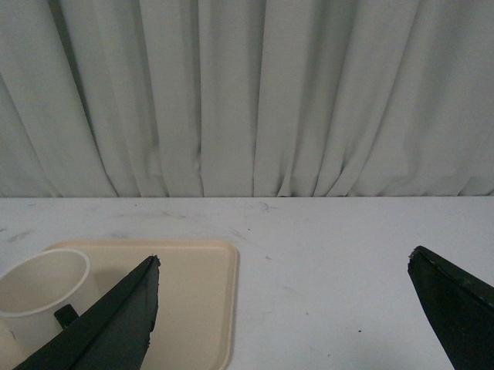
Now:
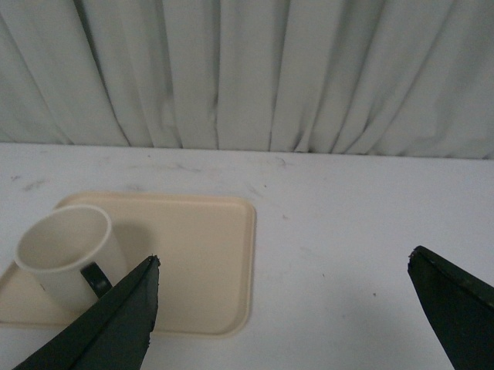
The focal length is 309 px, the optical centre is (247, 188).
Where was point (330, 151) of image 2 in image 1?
[312, 194]
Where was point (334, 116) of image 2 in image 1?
[311, 160]
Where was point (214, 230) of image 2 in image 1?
[197, 273]
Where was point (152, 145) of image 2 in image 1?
[139, 195]
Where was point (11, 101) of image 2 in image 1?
[4, 157]
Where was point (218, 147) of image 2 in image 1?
[203, 195]
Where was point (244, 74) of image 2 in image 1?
[224, 124]
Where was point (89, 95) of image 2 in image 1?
[80, 148]
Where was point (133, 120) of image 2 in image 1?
[120, 171]
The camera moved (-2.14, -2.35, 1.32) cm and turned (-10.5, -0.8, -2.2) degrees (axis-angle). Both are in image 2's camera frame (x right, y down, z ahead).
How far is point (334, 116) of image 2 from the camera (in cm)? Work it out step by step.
Match in image 1: (311, 160)
Lens distortion: small
Without the rotation = (311, 160) rotated by (10.5, 0.8, 2.2) degrees = (320, 104)
Disparity in x = 320 - 334 = -14 px
Pixels from centre = 320 - 247 = 73 px
Depth = (focal length * move right - pixels from centre * move ahead) / disparity = (309 * (-2.14) - 73 * 1.32) / (-14) = (-661.26 - 96.36) / (-14) = -757.62 / (-14) = 54.1 cm
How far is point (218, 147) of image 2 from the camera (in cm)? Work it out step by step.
Match in image 1: (203, 195)
Lens distortion: small
Without the rotation = (203, 195) rotated by (10.5, 0.8, 2.2) degrees = (208, 136)
Disparity in y = 136 - 147 = -11 px
Pixels from centre = 136 - 188 = -52 px
Depth = (focal length * move down - pixels from centre * move ahead) / disparity = (309 * (-2.35) - (-52) * 1.32) / (-11) = (-726.15 - (-68.64)) / (-11) = -657.51 / (-11) = 59.8 cm
